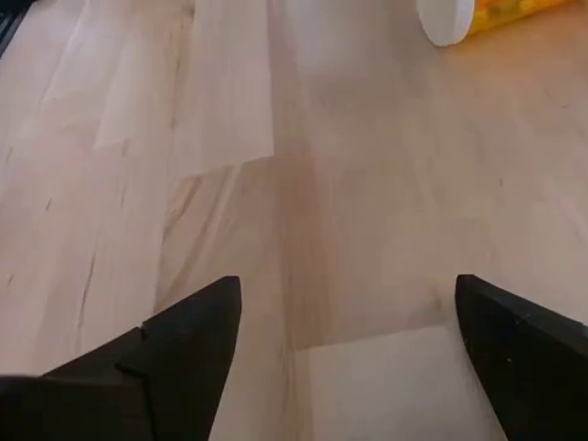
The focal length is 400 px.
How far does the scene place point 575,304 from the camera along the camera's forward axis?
0.100 metres

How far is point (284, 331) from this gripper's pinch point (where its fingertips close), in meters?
0.027

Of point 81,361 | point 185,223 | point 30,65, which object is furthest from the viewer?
point 30,65

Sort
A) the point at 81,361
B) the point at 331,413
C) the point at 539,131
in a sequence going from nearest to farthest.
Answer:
the point at 81,361, the point at 331,413, the point at 539,131

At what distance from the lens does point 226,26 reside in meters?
0.223

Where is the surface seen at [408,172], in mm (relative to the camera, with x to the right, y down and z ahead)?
(40, -17, 137)

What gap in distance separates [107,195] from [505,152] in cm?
15.9

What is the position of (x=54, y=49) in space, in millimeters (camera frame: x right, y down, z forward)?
(-157, -112, 267)

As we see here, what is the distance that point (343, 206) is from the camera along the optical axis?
0.452 feet

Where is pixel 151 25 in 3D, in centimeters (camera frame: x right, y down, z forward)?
(-8.8, -12.1, 24.8)

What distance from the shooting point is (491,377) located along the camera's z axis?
8.6 centimetres

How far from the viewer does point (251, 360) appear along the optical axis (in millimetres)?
118

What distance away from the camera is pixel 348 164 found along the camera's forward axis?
0.481 feet

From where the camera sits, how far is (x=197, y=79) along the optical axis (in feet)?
0.666

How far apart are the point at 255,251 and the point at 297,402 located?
0.168 ft

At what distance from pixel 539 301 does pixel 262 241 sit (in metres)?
0.086

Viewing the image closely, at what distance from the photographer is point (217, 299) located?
90 mm

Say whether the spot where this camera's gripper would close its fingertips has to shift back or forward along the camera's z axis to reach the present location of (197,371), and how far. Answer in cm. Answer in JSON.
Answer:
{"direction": "back", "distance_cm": 3.0}

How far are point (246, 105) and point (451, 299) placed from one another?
12.2 centimetres

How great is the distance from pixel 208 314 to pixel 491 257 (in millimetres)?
82

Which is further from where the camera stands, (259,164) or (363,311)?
(259,164)

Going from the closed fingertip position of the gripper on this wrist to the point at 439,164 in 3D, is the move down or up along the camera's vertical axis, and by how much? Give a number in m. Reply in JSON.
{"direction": "up", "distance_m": 0.038}

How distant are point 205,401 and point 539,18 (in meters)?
0.187

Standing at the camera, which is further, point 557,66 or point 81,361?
point 557,66

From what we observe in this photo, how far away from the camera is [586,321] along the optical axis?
9.7 cm

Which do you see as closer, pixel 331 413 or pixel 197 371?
pixel 197 371

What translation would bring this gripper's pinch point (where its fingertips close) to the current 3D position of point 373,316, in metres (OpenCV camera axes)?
(0.007, 0.009, 0.006)
